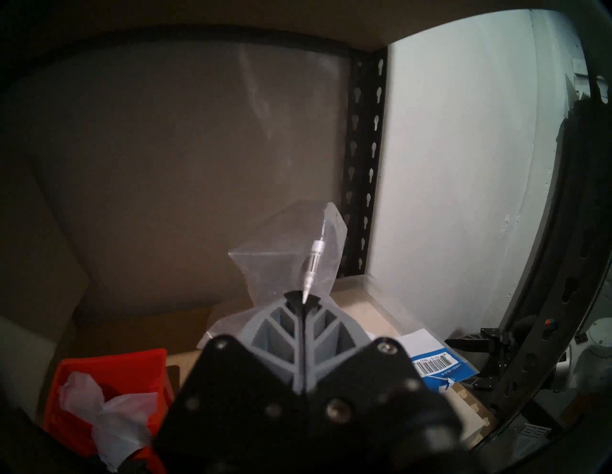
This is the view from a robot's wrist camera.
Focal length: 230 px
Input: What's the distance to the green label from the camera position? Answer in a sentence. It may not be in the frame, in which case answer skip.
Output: skip
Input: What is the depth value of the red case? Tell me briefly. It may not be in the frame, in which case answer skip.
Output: 16.0 centimeters from the camera.
